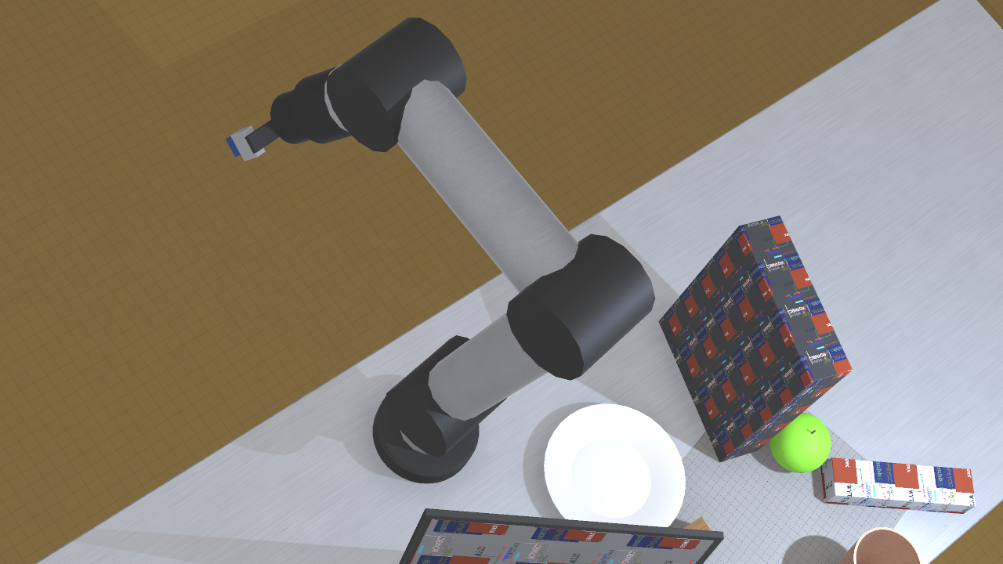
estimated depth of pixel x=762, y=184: 2.30 meters
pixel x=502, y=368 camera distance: 1.67 meters
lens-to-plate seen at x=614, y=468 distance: 2.05 meters
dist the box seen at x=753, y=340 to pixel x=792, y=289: 0.09 meters
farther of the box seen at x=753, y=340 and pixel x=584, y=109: pixel x=584, y=109
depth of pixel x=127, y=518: 1.87 meters
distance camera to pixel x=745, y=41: 3.32 meters
